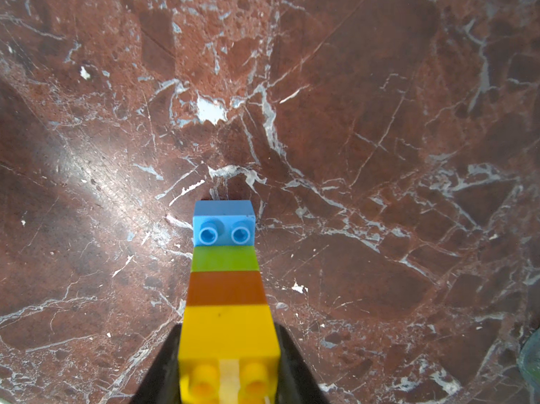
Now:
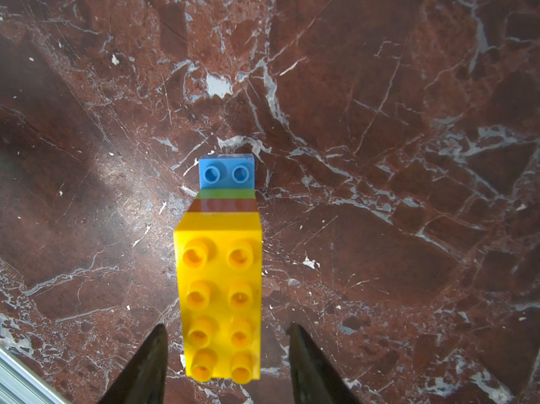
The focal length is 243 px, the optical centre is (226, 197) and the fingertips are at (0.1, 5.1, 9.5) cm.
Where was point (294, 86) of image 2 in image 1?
[294, 115]
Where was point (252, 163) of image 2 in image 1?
[252, 216]
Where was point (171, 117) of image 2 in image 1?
[155, 143]
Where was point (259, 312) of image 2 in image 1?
out of view
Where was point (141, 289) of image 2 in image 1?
[122, 317]
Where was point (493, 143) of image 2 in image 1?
[479, 180]
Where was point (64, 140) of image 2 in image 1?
[23, 164]
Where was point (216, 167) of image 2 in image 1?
[213, 227]
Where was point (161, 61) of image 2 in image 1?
[143, 78]
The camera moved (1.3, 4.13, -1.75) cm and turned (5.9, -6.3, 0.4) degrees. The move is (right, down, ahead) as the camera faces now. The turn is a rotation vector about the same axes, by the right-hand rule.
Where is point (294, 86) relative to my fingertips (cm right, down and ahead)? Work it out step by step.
In image 1: (294, 115)
Lens distortion: small
With the camera's turn undone = (294, 115) rotated by (-5.9, 6.3, -0.4) degrees = (321, 139)
Shift in y = 139 - 86 = 53 px
Pixels from centre = 139 - 197 = -58 px
Depth = (focal length * move down - pixels from centre * move ahead) / shift = (243 * 4.13 - (-58) * (-1.75)) / 53 = (1003.59 - 101.5) / 53 = 902.09 / 53 = 17.0 cm
Right of the camera ≈ 4.8 cm
Down from the camera ≈ -7.2 cm
Offset = (right, down, depth) - fingertips = (4.8, -7.2, 17.0) - (0.1, 5.1, 9.5) = (4.7, -12.3, 7.5) cm
Is that point where the fingertips would close? no
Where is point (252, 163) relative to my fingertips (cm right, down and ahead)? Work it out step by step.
In image 1: (252, 216)
Lens distortion: small
With the camera's turn undone = (252, 216) rotated by (-5.9, 6.3, -0.4) degrees = (280, 242)
Shift in y = 242 - 163 = 79 px
Pixels from centre = 242 - 197 = 45 px
Depth = (focal length * move down - pixels from centre * move ahead) / shift = (243 * 4.13 - 45 * (-1.75)) / 79 = (1003.59 - (-78.75)) / 79 = 1082.34 / 79 = 13.7 cm
Right of the camera = (x - centre x) * depth / focal length = (252 - 226) * 13.7 / 243 = 1.5 cm
Down from the camera = (y - centre y) * depth / focal length = (163 - 197) * 13.7 / 243 = -1.9 cm
Offset = (right, down, depth) - fingertips = (1.5, -1.9, 13.7) - (0.1, 5.1, 9.5) = (1.4, -7.0, 4.2) cm
Is that point where the fingertips would close? no
